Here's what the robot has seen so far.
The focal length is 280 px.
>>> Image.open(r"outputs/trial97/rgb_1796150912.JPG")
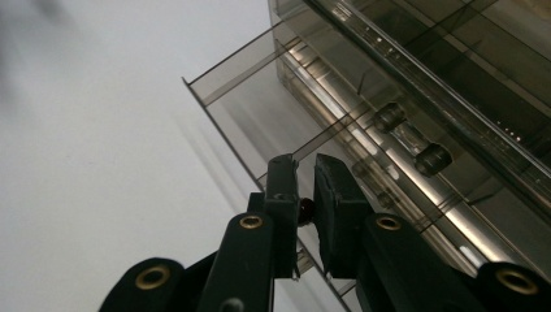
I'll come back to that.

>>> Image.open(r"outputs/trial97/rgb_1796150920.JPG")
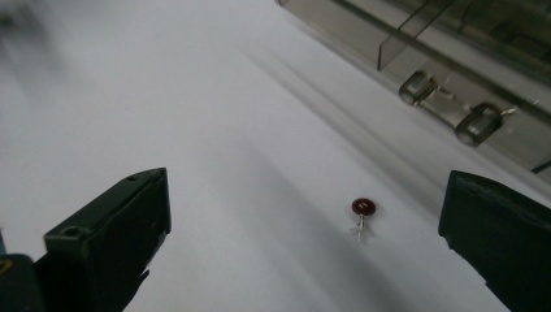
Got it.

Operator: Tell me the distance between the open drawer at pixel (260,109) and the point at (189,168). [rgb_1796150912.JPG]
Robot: About 7.3 cm.
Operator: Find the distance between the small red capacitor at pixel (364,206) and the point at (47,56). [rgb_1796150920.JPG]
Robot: About 30.9 cm.
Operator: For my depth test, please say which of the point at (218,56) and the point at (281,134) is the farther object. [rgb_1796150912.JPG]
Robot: The point at (218,56).
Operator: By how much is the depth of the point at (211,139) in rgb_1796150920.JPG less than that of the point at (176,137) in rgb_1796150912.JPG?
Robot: 4.9 cm.
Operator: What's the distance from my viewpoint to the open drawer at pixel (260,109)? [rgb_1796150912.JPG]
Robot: About 23.0 cm.
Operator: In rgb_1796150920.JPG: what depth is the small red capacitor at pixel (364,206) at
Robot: About 13.5 cm.
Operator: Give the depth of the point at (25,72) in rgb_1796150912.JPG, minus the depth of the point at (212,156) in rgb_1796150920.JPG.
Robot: 10.0 cm.
